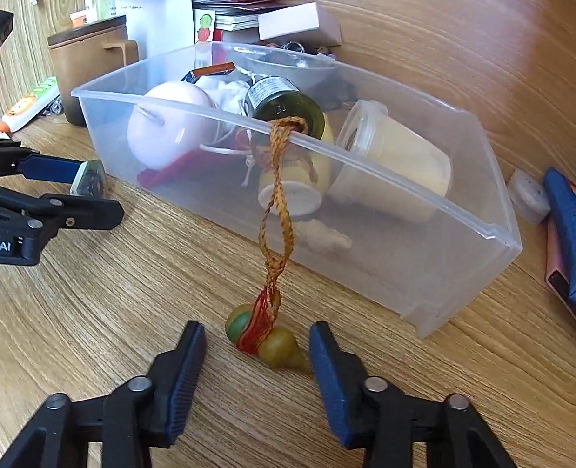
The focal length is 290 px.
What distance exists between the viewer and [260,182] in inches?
4.89

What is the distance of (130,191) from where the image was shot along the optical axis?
0.177 meters

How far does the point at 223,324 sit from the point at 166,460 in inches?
2.71

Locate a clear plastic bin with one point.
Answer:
(469, 248)

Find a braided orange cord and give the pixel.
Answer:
(277,210)

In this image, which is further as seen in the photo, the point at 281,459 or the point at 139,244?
the point at 139,244

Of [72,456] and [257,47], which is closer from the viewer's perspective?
[72,456]

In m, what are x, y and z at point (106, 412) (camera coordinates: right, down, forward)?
(-0.045, 0.045, 0.052)

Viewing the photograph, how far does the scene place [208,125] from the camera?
0.366 ft

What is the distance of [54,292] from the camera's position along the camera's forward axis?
0.119 m

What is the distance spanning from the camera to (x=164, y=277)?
13.9cm

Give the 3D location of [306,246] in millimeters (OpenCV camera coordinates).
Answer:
(9, 6, 142)

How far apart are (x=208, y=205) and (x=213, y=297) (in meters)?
0.051

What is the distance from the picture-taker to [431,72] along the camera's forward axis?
0.881ft

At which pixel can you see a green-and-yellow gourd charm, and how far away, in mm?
[263, 342], 110 mm

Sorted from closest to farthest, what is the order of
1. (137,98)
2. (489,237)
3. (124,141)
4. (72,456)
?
(72,456), (489,237), (137,98), (124,141)

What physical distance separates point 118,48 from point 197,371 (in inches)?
11.16

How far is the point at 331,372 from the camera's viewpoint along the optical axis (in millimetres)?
84

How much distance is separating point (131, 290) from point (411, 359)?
14.8cm

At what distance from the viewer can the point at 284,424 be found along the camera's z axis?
3.95 inches
